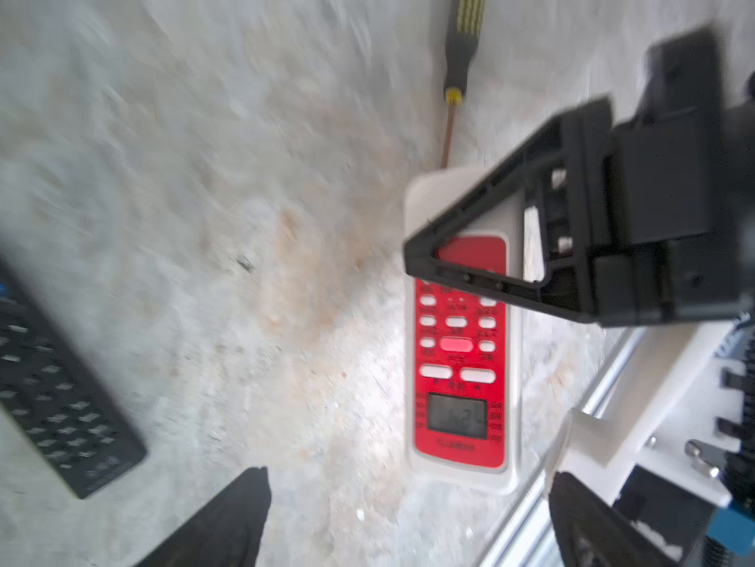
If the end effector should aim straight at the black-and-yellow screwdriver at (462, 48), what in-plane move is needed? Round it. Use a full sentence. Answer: In the wrist camera view, aligning the jaws with the black-and-yellow screwdriver at (462, 48) takes a move of 0.05 meters to the right and 0.14 meters up.
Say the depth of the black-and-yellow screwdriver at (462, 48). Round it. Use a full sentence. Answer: Along the camera's viewing axis, the black-and-yellow screwdriver at (462, 48) is 0.25 meters out.
